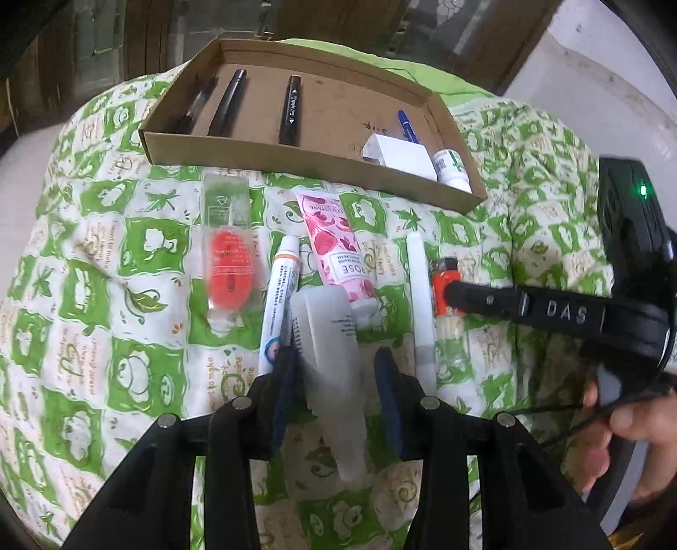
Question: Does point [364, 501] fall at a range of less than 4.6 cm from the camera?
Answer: no

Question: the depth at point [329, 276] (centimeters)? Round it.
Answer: I'd estimate 15 cm.

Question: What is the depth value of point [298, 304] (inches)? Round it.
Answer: 4 in or so.

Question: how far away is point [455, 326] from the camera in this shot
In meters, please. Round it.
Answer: Depth: 0.17 m.

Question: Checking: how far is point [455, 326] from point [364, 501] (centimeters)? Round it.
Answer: It comes to 13 cm.

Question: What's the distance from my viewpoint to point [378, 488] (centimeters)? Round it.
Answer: It's 11 cm away.

